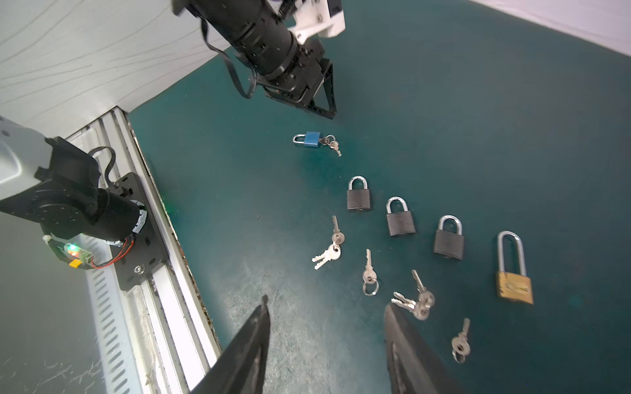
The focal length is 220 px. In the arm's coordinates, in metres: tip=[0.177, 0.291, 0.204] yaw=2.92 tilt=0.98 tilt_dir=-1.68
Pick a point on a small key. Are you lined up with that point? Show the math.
Small key: pixel (331, 253)
Where the gripper would land if lowered straight down: (352, 319)
Offset right in the image ≈ -0.022 m
Offset up in the image ≈ 0.072 m
Image right, in the arm's axes = (cos(yaw), sin(yaw)) = (cos(2.92), sin(2.92)) = (-0.976, 0.220)
Image up, in the arm's axes = (-sin(yaw), cos(yaw)) = (-0.220, -0.976)
Move = offset right × image right + offset up × image up = -0.022 × (-0.976, 0.220) + 0.072 × (-0.220, -0.976) = (0.006, -0.075) m
Target = tip + move = (0.177, 0.291) + (0.006, -0.075) = (0.183, 0.216) m
Length of the move = √(0.006² + (-0.075)²) = 0.075 m
Lined up (within 0.02 m)? 0.075 ≥ 0.02, so no
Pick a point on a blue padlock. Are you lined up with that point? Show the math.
Blue padlock: pixel (312, 137)
Where the gripper would land if lowered straight down: (352, 319)
Offset right in the image ≈ -0.050 m
Offset up in the image ≈ 0.251 m
Image right, in the arm's axes = (cos(yaw), sin(yaw)) = (cos(2.92), sin(2.92)) = (-0.976, 0.220)
Image up, in the arm's axes = (-sin(yaw), cos(yaw)) = (-0.220, -0.976)
Move = offset right × image right + offset up × image up = -0.050 × (-0.976, 0.220) + 0.251 × (-0.220, -0.976) = (-0.006, -0.256) m
Target = tip + move = (0.177, 0.291) + (-0.006, -0.256) = (0.171, 0.035) m
Length of the move = √((-0.006)² + (-0.256)²) = 0.256 m
Lined up (within 0.02 m)? 0.256 ≥ 0.02, so no
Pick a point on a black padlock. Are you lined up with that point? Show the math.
Black padlock: pixel (448, 241)
Where the gripper would land if lowered straight down: (352, 319)
Offset right in the image ≈ 0.120 m
Offset up in the image ≈ 0.076 m
Image right, in the arm's axes = (cos(yaw), sin(yaw)) = (cos(2.92), sin(2.92)) = (-0.976, 0.220)
Image up, in the arm's axes = (-sin(yaw), cos(yaw)) = (-0.220, -0.976)
Move = offset right × image right + offset up × image up = 0.120 × (-0.976, 0.220) + 0.076 × (-0.220, -0.976) = (-0.134, -0.048) m
Target = tip + move = (0.177, 0.291) + (-0.134, -0.048) = (0.043, 0.243) m
Length of the move = √((-0.134)² + (-0.048)²) = 0.142 m
Lined up (within 0.02 m)? 0.142 ≥ 0.02, so no
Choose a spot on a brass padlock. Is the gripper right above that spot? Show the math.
Brass padlock: pixel (513, 285)
Where the gripper would land if lowered straight down: (352, 319)
Offset right in the image ≈ 0.175 m
Offset up in the image ≈ 0.028 m
Image right, in the arm's axes = (cos(yaw), sin(yaw)) = (cos(2.92), sin(2.92)) = (-0.976, 0.220)
Image up, in the arm's axes = (-sin(yaw), cos(yaw)) = (-0.220, -0.976)
Move = offset right × image right + offset up × image up = 0.175 × (-0.976, 0.220) + 0.028 × (-0.220, -0.976) = (-0.177, 0.011) m
Target = tip + move = (0.177, 0.291) + (-0.177, 0.011) = (0.000, 0.302) m
Length of the move = √((-0.177)² + 0.011²) = 0.177 m
Lined up (within 0.02 m)? 0.177 ≥ 0.02, so no
